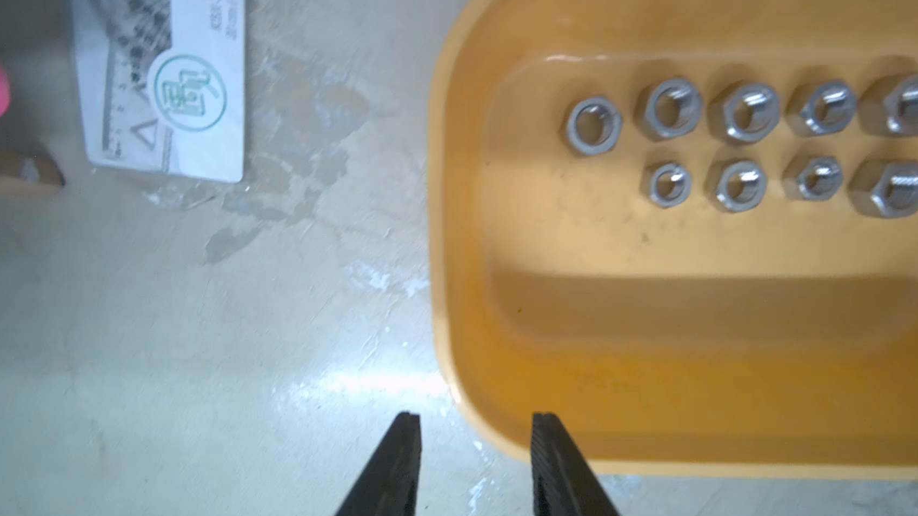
[request] Is the silver nut near [891, 185] leftward or rightward of the gripper?
[reply] right
[request] what's the forward distance to the silver nut near [891, 185] from the fingertips along the tool axis
(in cm) Digits only.
[reply] 9.6
